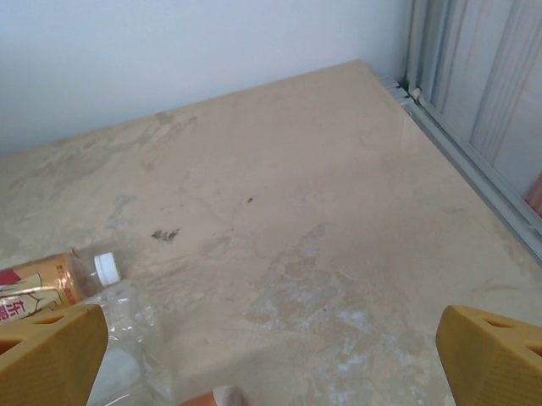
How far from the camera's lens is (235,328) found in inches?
10.86

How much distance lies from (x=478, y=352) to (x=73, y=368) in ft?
0.32

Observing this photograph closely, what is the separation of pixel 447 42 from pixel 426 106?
0.275ft

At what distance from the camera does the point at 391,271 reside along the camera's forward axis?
28.3 cm

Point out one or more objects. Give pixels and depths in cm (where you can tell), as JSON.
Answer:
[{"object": "clear bottle", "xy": [127, 338]}, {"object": "brown-orange bottle", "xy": [38, 287], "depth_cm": 27.9}]

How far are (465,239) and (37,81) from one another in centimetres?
59.9

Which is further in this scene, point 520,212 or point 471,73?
point 471,73

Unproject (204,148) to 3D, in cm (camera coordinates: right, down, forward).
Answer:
(-8.8, -7.2, 45.6)

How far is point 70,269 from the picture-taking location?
0.29m

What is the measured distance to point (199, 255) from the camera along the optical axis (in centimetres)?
33.4

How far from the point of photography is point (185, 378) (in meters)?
0.26

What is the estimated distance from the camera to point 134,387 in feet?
0.69

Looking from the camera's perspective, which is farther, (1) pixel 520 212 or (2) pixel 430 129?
(2) pixel 430 129

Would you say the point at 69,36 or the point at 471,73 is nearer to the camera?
the point at 471,73

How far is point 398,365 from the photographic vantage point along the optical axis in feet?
0.77

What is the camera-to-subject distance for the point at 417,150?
1.232ft

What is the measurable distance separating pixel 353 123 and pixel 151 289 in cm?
30.9

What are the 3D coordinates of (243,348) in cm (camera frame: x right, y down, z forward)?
(-2.0, 11.7, 26.4)
